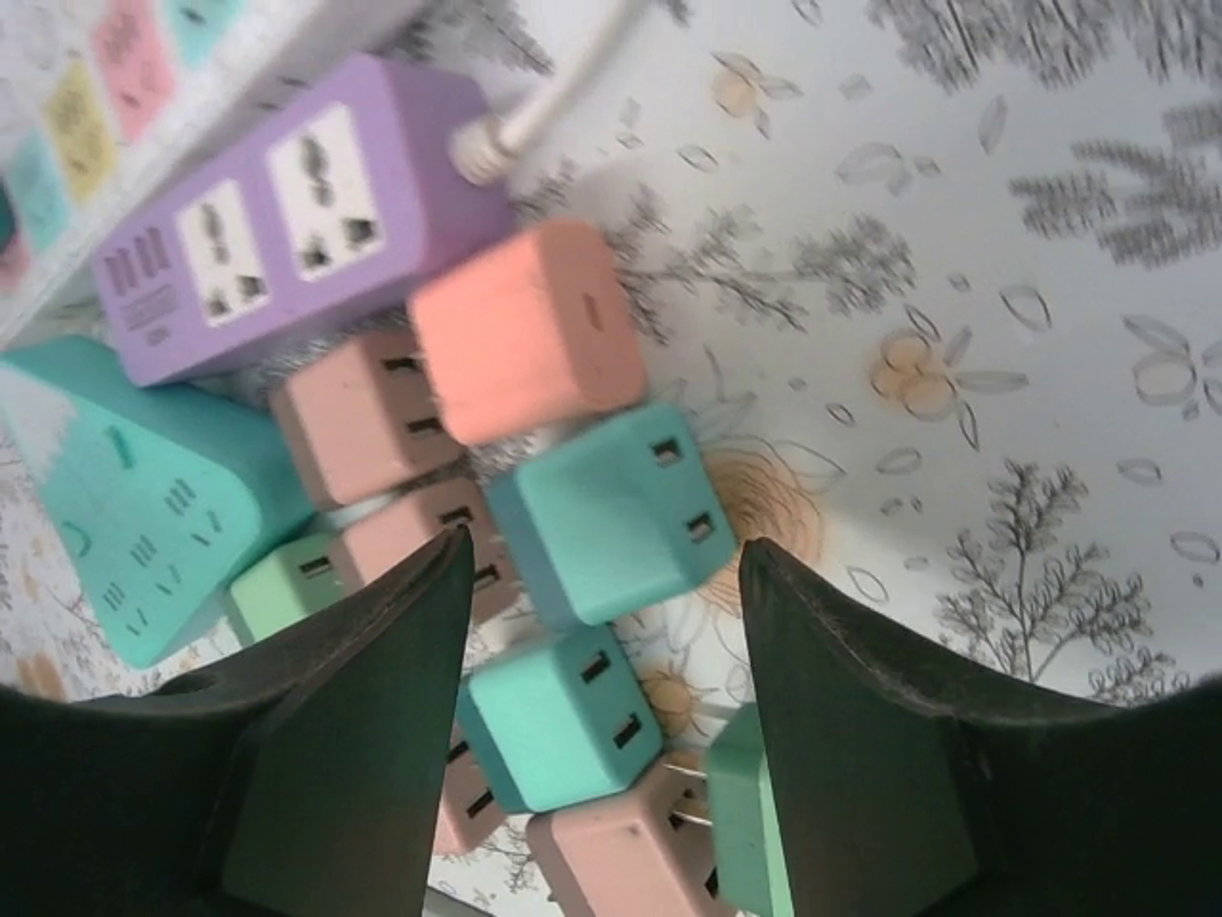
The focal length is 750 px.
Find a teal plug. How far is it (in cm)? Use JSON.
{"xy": [167, 486], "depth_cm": 24.6}
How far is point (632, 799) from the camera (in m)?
0.179
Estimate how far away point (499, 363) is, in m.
0.166
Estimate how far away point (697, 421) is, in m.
0.173
